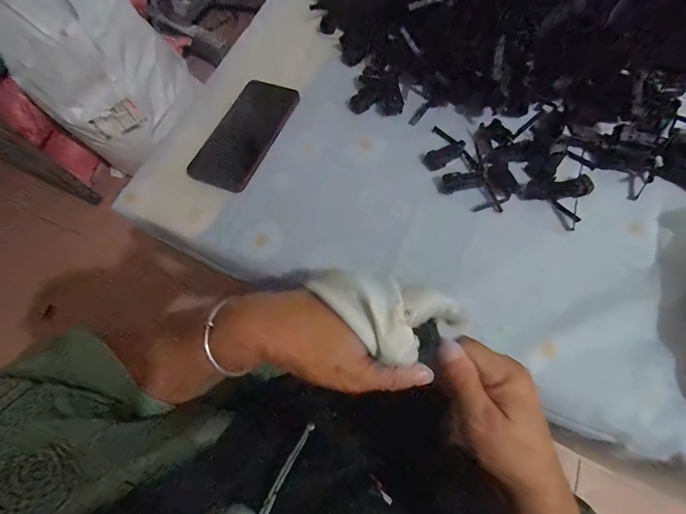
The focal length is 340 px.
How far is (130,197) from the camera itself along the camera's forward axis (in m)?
0.403

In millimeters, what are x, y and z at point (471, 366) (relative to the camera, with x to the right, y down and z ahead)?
(93, 79, 243)

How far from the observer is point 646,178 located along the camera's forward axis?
1.220 ft

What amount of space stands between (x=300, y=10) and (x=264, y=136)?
0.228m

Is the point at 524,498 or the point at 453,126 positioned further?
the point at 453,126

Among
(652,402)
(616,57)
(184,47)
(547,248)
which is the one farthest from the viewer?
(184,47)

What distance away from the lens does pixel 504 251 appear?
35.2cm

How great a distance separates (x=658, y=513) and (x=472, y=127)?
2.952 feet

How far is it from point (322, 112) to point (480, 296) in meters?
0.293

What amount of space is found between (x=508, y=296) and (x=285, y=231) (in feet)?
0.792

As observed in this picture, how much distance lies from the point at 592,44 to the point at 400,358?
17.09 inches

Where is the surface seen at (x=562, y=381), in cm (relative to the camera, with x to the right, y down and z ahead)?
(19.6, 11.1, 30.0)

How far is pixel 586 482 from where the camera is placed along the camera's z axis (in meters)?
0.847

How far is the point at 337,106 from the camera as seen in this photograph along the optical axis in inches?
17.07

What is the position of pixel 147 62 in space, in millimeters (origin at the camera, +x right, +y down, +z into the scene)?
(-478, -476, 823)

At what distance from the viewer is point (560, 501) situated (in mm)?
223

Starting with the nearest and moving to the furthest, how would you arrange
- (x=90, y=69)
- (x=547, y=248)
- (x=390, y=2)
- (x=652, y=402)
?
(x=652, y=402) → (x=547, y=248) → (x=390, y=2) → (x=90, y=69)

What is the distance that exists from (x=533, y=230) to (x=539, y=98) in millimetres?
189

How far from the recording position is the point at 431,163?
0.397 metres

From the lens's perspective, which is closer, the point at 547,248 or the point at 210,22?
the point at 547,248

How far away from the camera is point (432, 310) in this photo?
9.44 inches

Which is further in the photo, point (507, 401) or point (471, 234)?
point (471, 234)

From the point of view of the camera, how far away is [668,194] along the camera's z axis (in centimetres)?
36.3
